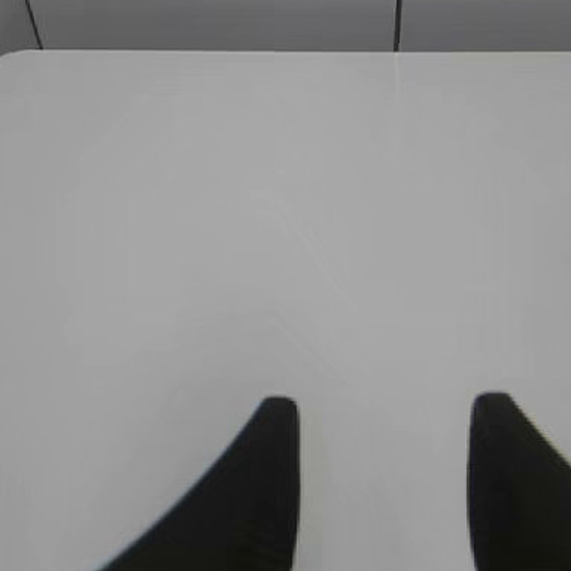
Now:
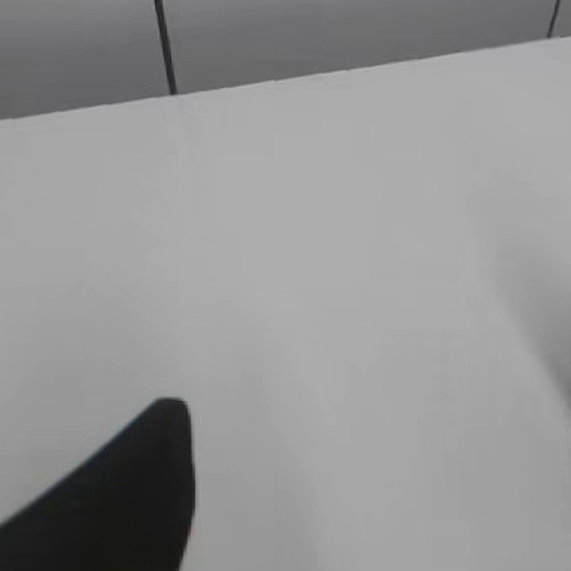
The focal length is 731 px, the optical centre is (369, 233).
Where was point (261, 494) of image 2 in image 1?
[420, 287]
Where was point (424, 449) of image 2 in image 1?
[539, 289]
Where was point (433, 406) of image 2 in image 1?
[552, 267]
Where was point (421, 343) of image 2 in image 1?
[552, 230]
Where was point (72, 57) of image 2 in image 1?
[332, 13]
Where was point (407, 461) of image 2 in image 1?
[525, 293]
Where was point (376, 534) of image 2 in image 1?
[494, 326]
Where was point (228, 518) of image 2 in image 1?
[396, 294]
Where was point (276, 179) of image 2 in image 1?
[466, 111]
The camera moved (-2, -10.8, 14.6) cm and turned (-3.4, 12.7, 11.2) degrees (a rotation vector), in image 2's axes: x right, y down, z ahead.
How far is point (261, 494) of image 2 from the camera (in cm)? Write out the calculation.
Same point in image 1: (420, 287)
Lens distortion: small
With the camera's turn undone = (420, 287) rotated by (3.4, -12.7, -11.2) degrees = (263, 249)
Disparity in y = 249 - 494 = -245 px
Pixels from centre = 249 - 233 = 16 px
Depth = (focal length * move down - pixels from centre * move ahead) / disparity = (731 * (-10.8) - 16 * 14.6) / (-245) = (-7894.8 - 233.6) / (-245) = -8128.4 / (-245) = 33.2 cm
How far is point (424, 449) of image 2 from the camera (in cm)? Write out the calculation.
Same point in image 1: (539, 289)
Lens distortion: small
With the camera's turn undone = (539, 289) rotated by (3.4, -12.7, -11.2) degrees = (378, 227)
Disparity in y = 227 - 449 = -222 px
Pixels from centre = 227 - 233 = -6 px
Depth = (focal length * move down - pixels from centre * move ahead) / disparity = (731 * (-10.8) - (-6) * 14.6) / (-222) = (-7894.8 - (-87.6)) / (-222) = -7807.2 / (-222) = 35.2 cm
